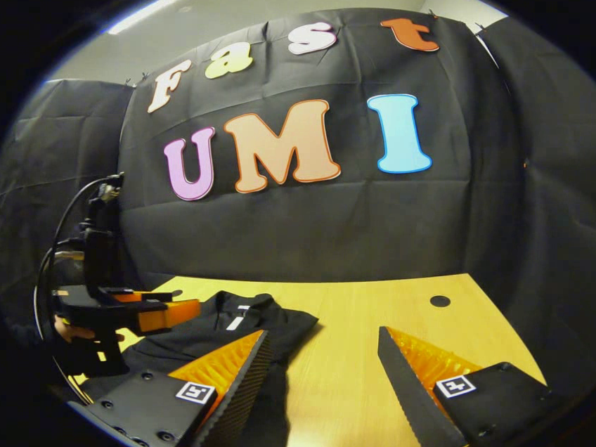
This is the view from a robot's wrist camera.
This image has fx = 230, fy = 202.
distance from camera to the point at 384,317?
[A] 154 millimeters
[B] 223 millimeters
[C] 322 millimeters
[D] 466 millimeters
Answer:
[D] 466 millimeters
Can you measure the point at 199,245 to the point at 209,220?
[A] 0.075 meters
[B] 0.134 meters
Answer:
[B] 0.134 meters
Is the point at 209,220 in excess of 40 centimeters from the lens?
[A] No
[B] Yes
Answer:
[B] Yes
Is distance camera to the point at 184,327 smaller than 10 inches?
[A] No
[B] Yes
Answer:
[A] No
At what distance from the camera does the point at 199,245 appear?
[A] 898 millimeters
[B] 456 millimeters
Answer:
[A] 898 millimeters
